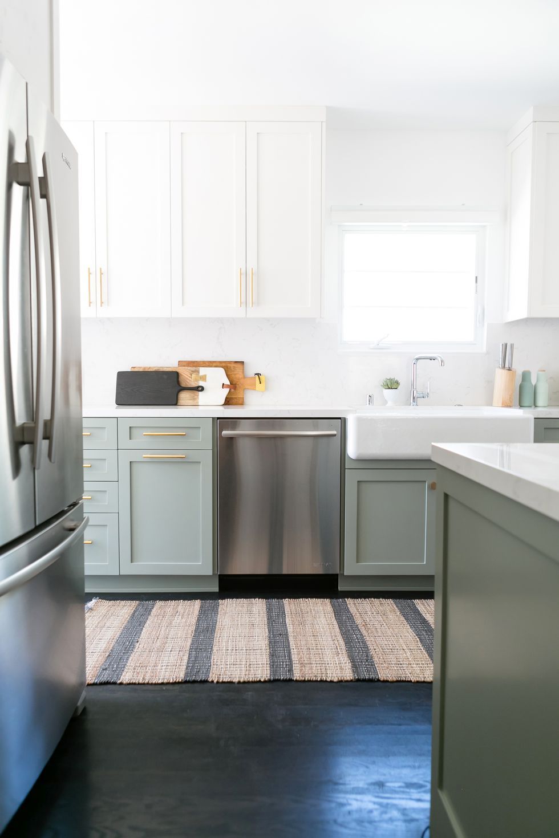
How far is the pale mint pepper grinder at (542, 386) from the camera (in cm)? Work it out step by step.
Edges: (541, 370), (541, 407)
Physical span ~ 21.8 cm
Span in the image = 407 - 370 = 37 px
Focal length ~ 570 px
Depth = focal length * physical span / span in the image = 570 * 21.8 / 37 = 335.8 cm
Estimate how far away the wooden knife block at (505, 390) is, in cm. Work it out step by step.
Edges: (506, 368), (502, 407)
Physical span ~ 22.5 cm
Span in the image = sqrt((506 - 502)**2 + (407 - 368)**2) = 39 px
Depth = focal length * physical span / span in the image = 570 * 22.5 / 39 = 328.8 cm
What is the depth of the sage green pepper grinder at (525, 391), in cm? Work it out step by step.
Edges: (526, 370), (526, 408)
Physical span ~ 21.9 cm
Span in the image = 408 - 370 = 38 px
Depth = focal length * physical span / span in the image = 570 * 21.9 / 38 = 328.5 cm
